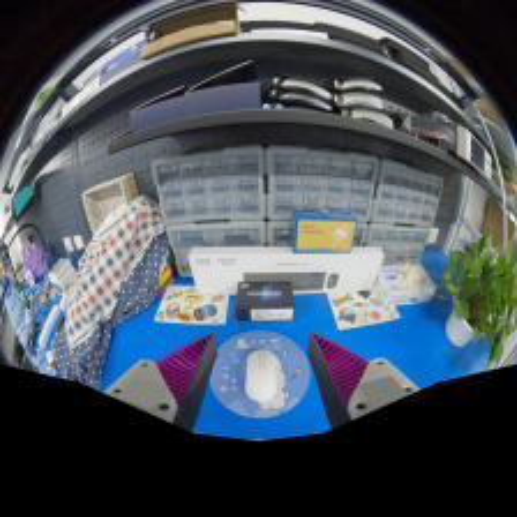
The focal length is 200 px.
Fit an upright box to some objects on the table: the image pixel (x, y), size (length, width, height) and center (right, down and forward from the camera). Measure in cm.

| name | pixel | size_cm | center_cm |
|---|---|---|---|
| black box | [255, 301] | [13.6, 9.1, 5.5] | [1.7, 11.5, 50.9] |
| sticker sheet | [363, 308] | [21.1, 11.7, 3.8] | [30.1, 12.3, 49.3] |

